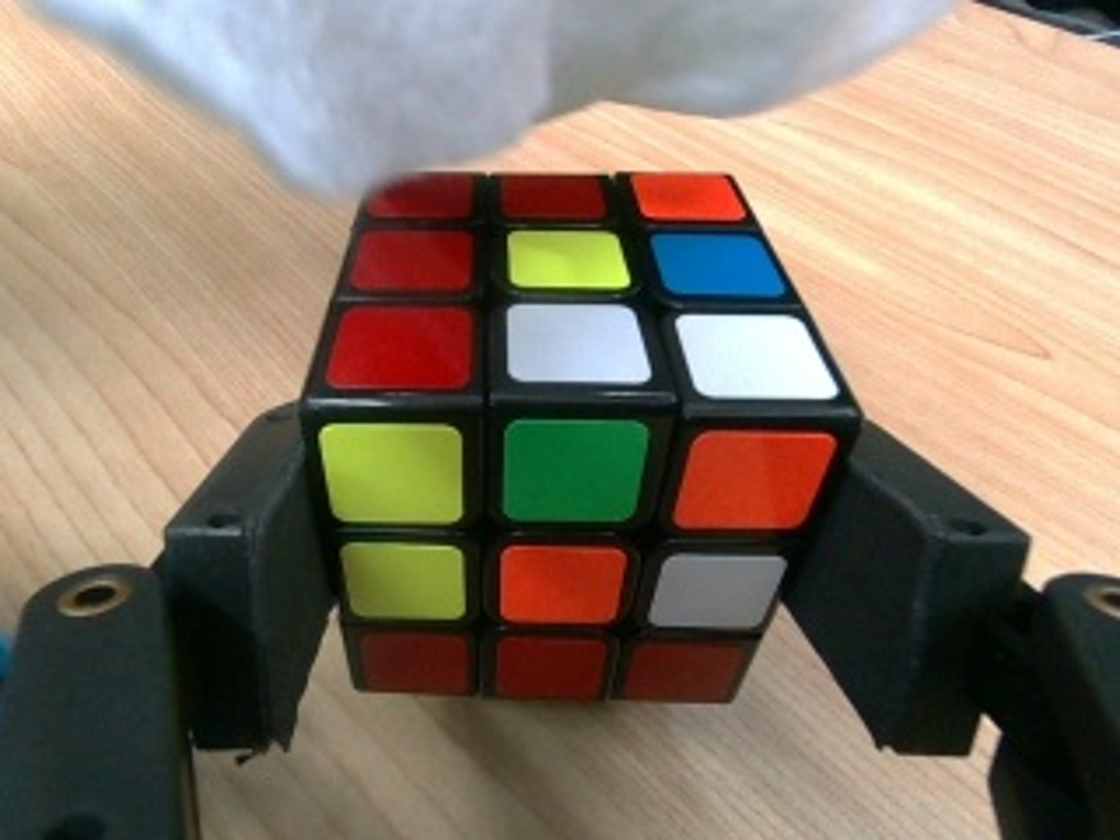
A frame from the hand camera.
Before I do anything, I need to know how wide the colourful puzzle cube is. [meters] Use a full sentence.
From the image, the width of the colourful puzzle cube is estimated at 0.053 meters.
